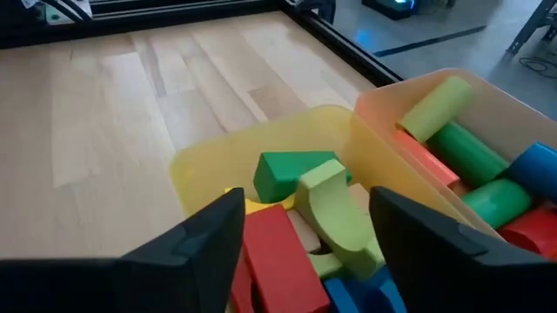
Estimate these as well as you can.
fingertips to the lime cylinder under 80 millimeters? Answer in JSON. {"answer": false}
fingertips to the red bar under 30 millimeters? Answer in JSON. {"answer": false}
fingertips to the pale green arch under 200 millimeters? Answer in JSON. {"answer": true}
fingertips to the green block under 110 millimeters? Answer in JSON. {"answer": true}
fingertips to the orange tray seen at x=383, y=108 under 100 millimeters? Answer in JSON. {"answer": false}
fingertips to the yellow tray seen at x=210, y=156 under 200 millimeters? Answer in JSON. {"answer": true}
